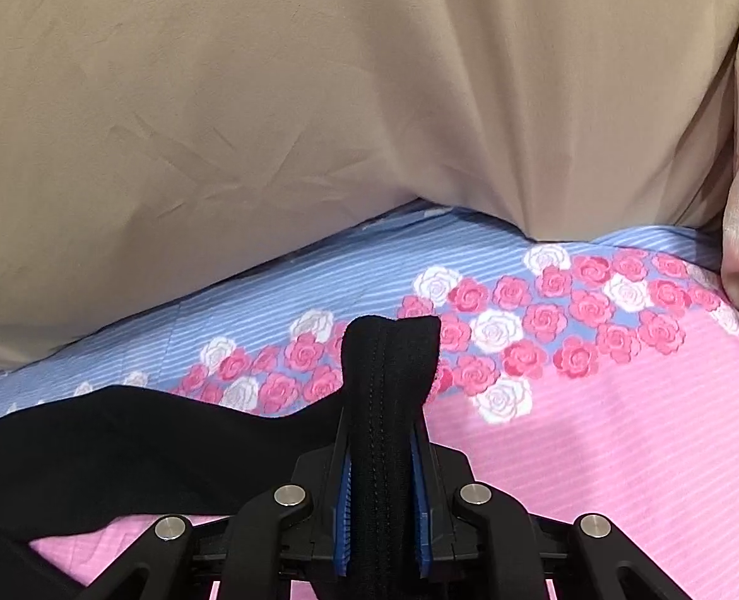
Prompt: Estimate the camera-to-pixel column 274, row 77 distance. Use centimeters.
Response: ~17 cm

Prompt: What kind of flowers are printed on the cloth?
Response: Pink and white roses

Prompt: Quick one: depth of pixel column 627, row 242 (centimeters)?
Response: ~24 cm

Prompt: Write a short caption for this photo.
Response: Gripper holding black fabric

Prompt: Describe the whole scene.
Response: A two-jawed gripper pinches a piece of black fabric above a patterned cloth in pink and blue. Smooth beige fabric fills the top of the view, and more of the black fabric trails off to the left.

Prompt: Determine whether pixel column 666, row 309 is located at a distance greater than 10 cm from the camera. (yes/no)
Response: yes

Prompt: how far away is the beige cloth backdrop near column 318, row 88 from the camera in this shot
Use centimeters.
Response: ~18 cm

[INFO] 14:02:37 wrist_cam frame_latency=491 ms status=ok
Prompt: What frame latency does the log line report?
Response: 491 ms

